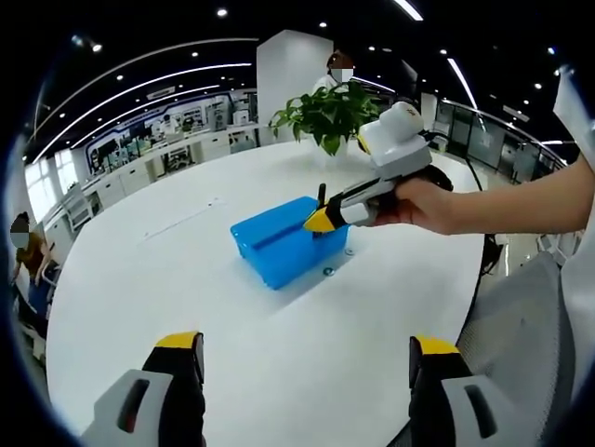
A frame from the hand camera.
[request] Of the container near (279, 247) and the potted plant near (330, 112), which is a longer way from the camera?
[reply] The potted plant.
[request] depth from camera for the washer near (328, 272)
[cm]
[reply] 29.3 cm.
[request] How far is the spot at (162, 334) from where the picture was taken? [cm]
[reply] 19.5 cm.
